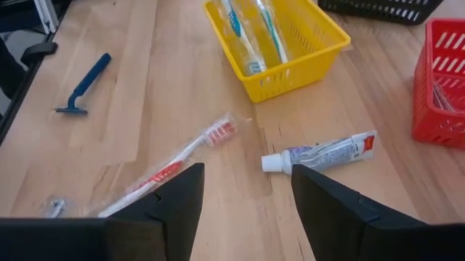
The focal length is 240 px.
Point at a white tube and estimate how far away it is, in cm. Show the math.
Position in the image: (320, 154)
Endpoints: (262, 169), (373, 145)
Size in pixels = sqrt((373 - 262)**2 + (169 - 145)**2) = 114 px
Actual size ~ 9.9 cm
Distance from the camera = focal length * actual size / size in pixels = 240 * 9.9 / 114 = 20.8 cm
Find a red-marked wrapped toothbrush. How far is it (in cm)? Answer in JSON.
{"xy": [168, 170], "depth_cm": 24.4}
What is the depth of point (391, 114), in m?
0.237
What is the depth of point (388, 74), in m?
0.263
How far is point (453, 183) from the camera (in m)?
0.195
